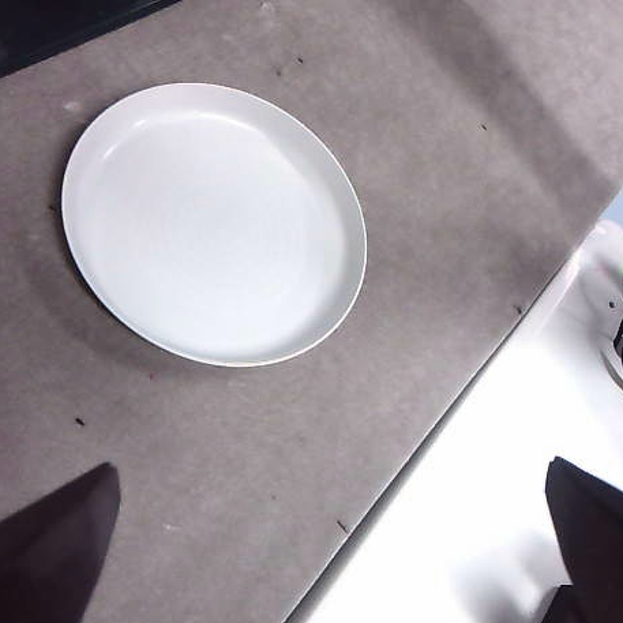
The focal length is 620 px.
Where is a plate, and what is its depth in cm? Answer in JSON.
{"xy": [213, 218], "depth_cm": 39.1}
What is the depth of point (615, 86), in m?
0.629
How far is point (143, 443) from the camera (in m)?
0.336
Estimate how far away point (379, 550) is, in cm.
37.5
